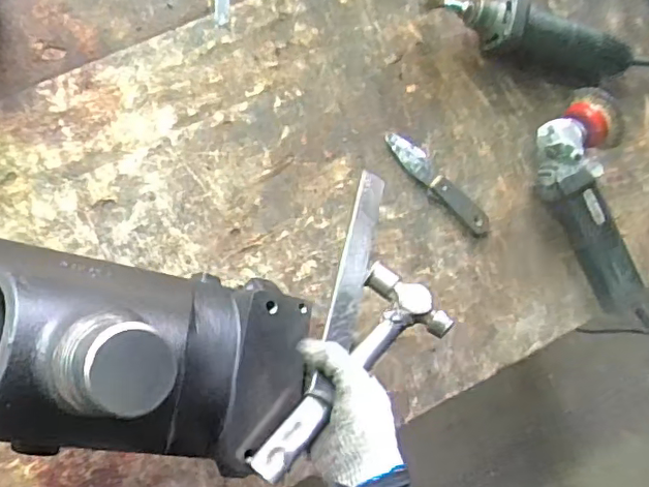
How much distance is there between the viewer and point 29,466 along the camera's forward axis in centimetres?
66.1

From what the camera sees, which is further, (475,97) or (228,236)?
(475,97)

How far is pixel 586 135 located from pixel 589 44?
0.420 ft

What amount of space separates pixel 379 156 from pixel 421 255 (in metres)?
0.145

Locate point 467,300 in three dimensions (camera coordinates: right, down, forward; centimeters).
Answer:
(19.1, 7.7, 82.6)

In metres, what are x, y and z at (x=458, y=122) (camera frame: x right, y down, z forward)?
(0.182, -0.167, 0.839)

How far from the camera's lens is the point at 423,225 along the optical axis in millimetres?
819

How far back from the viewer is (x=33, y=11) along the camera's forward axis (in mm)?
649

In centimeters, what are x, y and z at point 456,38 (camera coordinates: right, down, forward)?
(17.9, -28.2, 83.6)

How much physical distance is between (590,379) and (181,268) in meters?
1.116

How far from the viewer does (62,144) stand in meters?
0.666

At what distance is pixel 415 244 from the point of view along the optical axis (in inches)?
31.98

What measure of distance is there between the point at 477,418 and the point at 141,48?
1.208 meters

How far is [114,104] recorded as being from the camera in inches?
26.93

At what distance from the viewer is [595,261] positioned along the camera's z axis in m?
0.861

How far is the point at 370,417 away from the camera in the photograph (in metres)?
0.493

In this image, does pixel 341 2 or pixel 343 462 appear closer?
pixel 343 462

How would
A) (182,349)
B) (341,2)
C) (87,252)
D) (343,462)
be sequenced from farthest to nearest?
(341,2) → (87,252) → (343,462) → (182,349)

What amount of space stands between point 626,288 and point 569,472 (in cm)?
85.1

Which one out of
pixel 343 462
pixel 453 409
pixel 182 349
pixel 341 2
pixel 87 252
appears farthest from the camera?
pixel 453 409

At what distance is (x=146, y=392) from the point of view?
11.88 inches

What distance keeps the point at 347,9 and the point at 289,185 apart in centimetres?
24.7

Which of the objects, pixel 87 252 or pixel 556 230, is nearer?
pixel 87 252
